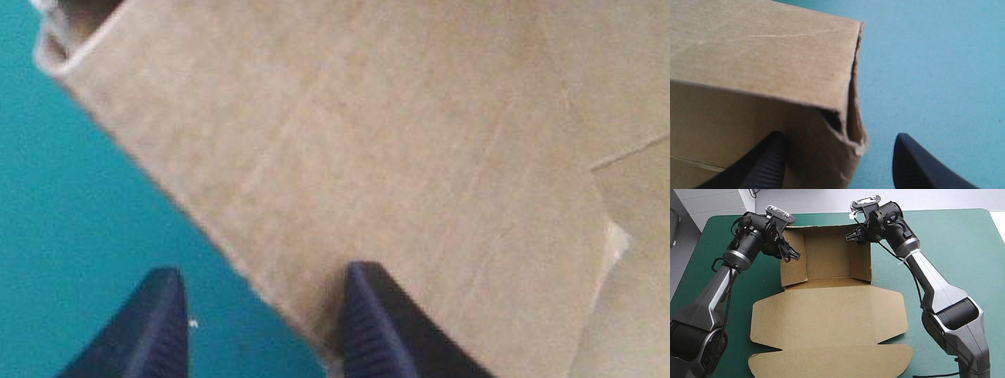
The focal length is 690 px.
Measure the gap from the fingertips to the cover seen at 349,97. Give it in cm. Return JSON.
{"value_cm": 4.4}
